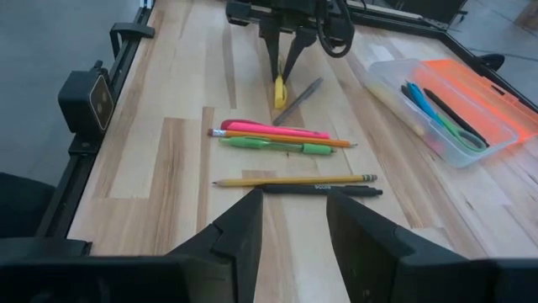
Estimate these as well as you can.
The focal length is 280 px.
### Say whether the blue pen at (415, 92) is left of the gripper.
No.

### How far should the end effector advance along its axis to be level with the blue pen at (415, 92)? Reply in plain English.
Looks like 37.5cm.

